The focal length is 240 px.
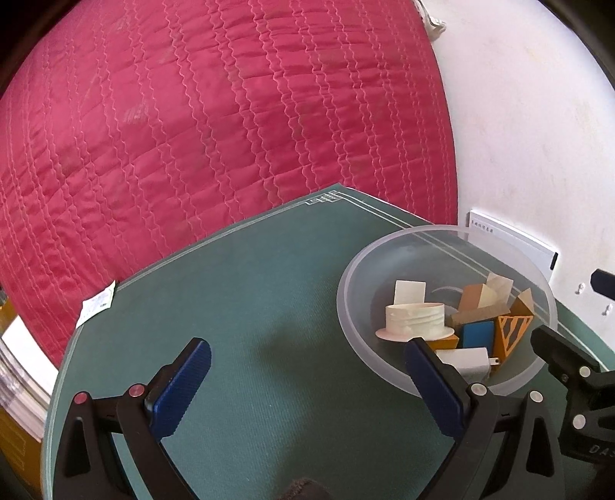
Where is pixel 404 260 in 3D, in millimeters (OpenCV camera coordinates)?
(116, -10, 269)

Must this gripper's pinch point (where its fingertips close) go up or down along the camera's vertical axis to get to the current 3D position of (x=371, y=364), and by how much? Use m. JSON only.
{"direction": "down", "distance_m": 0.033}

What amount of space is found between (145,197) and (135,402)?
539 millimetres

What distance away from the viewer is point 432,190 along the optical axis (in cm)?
70.1

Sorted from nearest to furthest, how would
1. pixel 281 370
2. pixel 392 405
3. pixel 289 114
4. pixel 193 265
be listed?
pixel 392 405
pixel 281 370
pixel 193 265
pixel 289 114

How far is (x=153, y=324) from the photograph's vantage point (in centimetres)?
30.6

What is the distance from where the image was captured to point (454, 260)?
260 mm

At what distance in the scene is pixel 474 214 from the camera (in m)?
0.742

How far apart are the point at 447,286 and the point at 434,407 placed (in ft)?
0.639

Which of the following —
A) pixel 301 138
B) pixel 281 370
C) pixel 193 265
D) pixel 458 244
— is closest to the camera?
pixel 281 370

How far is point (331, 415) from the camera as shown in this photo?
6.30 inches

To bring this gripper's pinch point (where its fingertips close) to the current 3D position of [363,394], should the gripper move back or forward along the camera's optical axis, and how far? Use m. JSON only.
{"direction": "forward", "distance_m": 0.038}

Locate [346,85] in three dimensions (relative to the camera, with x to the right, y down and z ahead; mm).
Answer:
(97, -470, 467)

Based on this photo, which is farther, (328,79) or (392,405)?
(328,79)

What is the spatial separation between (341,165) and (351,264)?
41.7 centimetres

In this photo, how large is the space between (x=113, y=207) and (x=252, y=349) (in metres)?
0.495

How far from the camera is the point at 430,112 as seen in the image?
0.567m

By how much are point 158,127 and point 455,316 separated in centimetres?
60.8

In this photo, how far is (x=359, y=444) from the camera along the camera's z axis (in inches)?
5.29

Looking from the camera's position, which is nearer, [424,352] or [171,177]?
[424,352]

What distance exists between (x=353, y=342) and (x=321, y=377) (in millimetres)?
48

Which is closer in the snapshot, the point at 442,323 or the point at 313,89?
the point at 442,323

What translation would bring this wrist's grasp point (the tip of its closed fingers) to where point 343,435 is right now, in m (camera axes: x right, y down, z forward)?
(0.026, 0.089, 0.013)

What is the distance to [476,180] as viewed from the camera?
0.664m

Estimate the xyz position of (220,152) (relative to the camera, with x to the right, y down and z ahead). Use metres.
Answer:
(-0.197, -0.261, 0.458)

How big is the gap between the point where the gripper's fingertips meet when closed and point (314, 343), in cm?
10.2

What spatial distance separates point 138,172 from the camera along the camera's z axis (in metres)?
0.401
